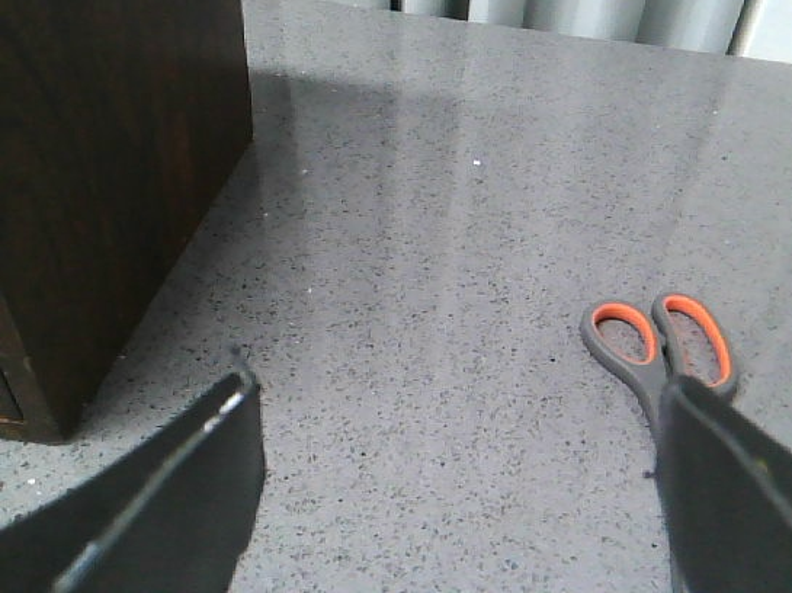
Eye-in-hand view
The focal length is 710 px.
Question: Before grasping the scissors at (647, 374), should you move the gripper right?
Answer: yes

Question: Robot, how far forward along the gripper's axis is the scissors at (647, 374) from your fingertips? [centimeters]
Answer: 20.4

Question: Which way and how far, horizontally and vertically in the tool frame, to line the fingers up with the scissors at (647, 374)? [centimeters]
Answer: 9.0 right / 12.0 down

